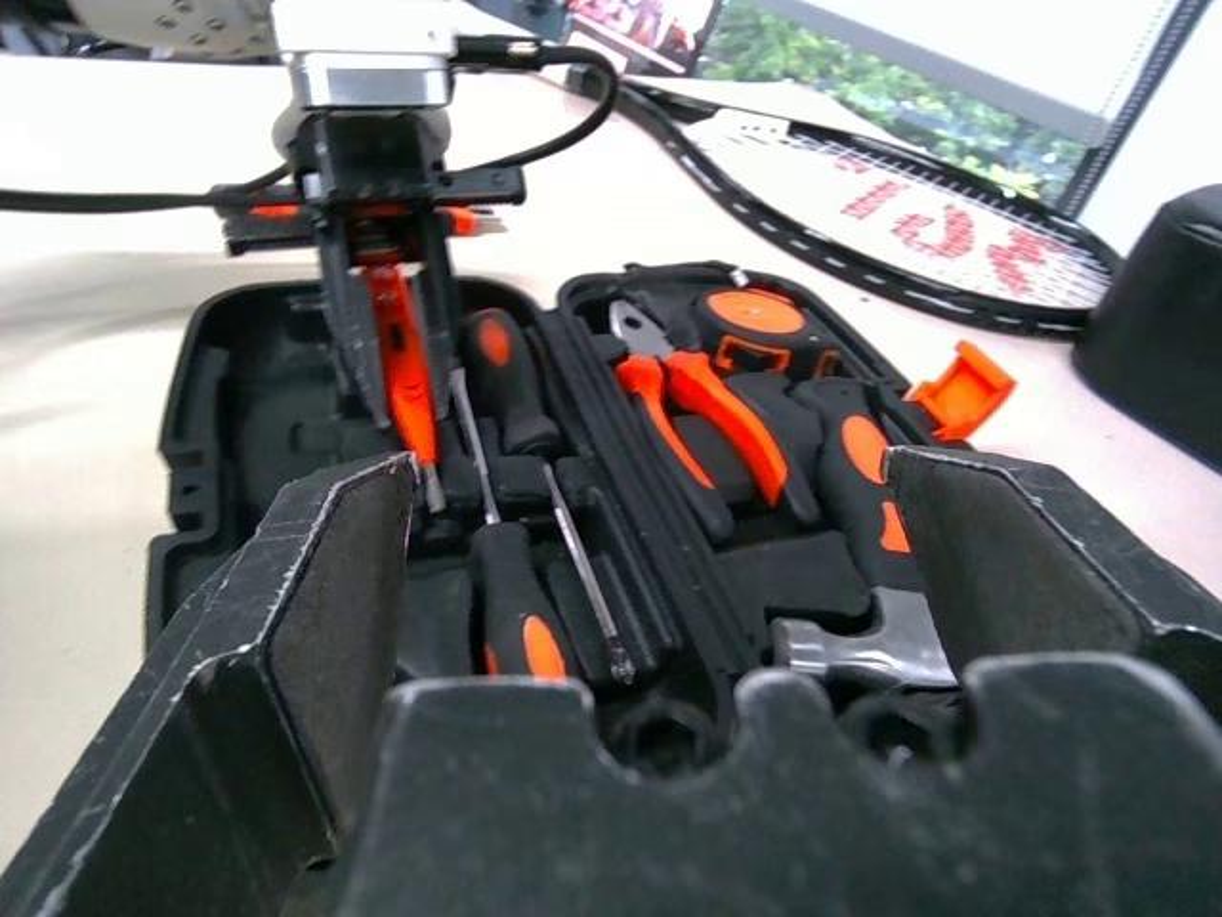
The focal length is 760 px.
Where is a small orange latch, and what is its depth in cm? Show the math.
Location: (974, 386)
Endpoints: (933, 420), (991, 362)
Size in the image = √((991 - 933)² + (420 - 362)²) = 82 px
Real size ≈ 3.3 cm
Distance from the camera = focal length · real size / size in the image = 760 · 3.3 / 82 = 30.6 cm
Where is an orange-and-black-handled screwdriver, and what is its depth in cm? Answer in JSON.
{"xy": [524, 631], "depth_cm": 21.1}
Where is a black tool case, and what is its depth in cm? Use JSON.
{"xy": [312, 749], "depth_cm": 6.3}
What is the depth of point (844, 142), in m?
0.683
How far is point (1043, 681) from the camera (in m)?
0.048
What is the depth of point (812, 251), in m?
0.488
